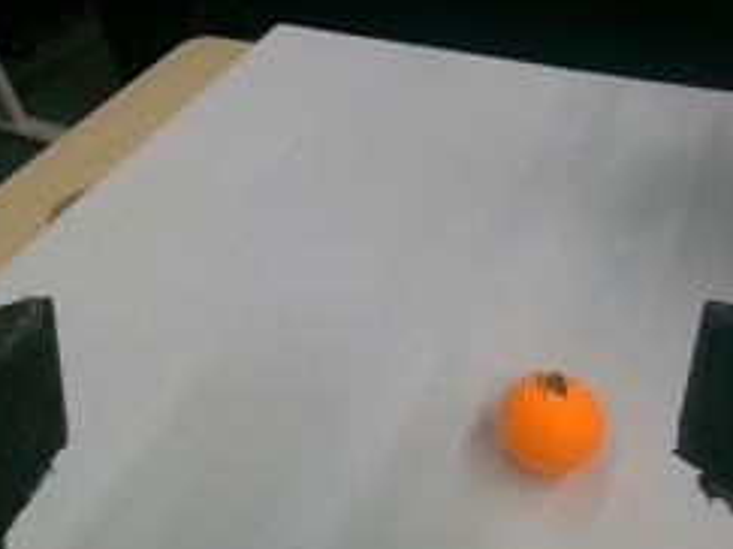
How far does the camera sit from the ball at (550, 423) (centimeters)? 25.1cm.
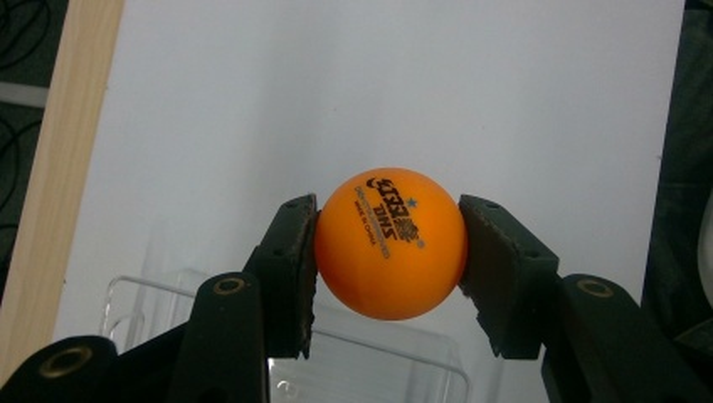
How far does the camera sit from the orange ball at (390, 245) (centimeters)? 6.8cm.
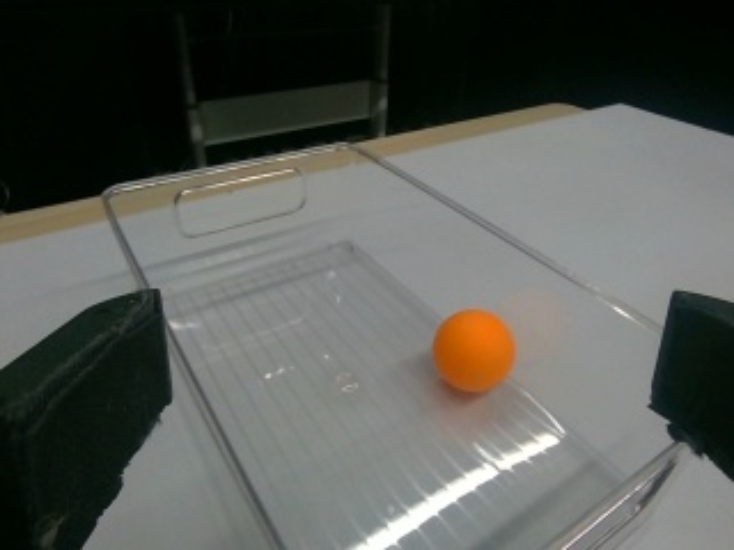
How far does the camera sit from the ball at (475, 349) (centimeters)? 23.6cm.
